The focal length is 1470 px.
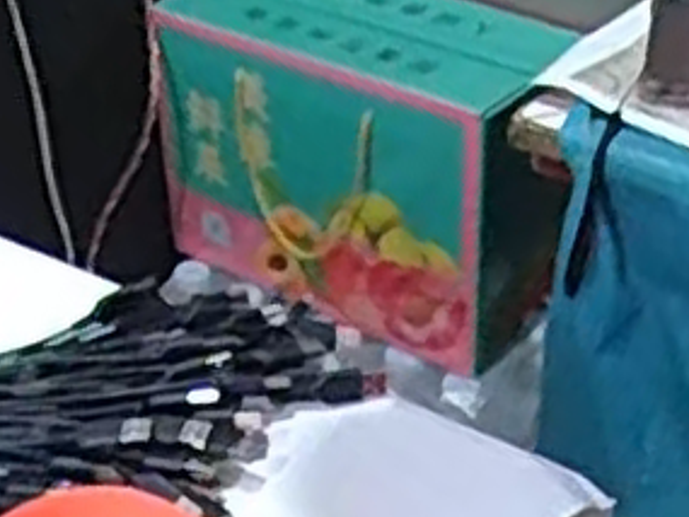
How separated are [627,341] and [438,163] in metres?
0.223

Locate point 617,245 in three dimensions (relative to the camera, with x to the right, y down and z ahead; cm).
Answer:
(16.5, -0.8, 89.0)

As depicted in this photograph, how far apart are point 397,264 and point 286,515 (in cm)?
53.6

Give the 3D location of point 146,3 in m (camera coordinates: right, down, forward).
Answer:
(-0.155, -0.199, 1.167)

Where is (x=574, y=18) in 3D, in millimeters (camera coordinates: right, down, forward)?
(182, -190, 1171)

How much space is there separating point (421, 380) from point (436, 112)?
23.5cm

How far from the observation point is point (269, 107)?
1.149 metres

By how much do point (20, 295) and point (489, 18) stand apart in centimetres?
50.2

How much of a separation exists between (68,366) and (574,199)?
1.142 feet

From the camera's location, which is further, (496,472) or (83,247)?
(83,247)

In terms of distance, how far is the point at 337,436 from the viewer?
65.9 centimetres

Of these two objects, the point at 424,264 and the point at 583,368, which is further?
the point at 424,264

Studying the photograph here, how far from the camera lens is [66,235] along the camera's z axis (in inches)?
45.84

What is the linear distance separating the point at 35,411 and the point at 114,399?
0.118ft

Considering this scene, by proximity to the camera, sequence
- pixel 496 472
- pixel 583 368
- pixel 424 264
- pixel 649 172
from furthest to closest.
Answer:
pixel 424 264 → pixel 583 368 → pixel 649 172 → pixel 496 472

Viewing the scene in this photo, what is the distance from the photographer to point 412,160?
3.581ft

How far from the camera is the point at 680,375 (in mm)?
924

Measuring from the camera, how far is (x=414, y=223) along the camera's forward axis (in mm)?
1118

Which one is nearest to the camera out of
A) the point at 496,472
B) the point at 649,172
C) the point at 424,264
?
the point at 496,472

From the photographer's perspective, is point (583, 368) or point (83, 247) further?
point (83, 247)

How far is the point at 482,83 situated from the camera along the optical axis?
1070 millimetres

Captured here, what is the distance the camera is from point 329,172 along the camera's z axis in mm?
1138

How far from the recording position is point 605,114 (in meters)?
0.862
